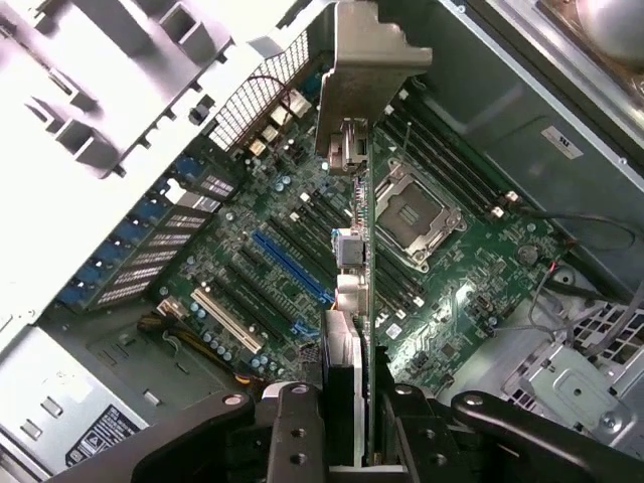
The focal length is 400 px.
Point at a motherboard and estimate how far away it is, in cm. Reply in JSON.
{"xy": [459, 259], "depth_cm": 39.2}
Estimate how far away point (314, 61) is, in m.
0.36
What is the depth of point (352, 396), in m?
0.12
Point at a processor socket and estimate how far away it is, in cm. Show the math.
Location: (415, 220)
Edges: (378, 186), (440, 244)
Size in pixels = √((440 - 378)² + (244 - 186)²) = 85 px
Physical size ≈ 8.3 cm
Depth = focal length × physical size / size in pixels = 400 × 8.3 / 85 = 39.1 cm
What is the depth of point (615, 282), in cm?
39.2
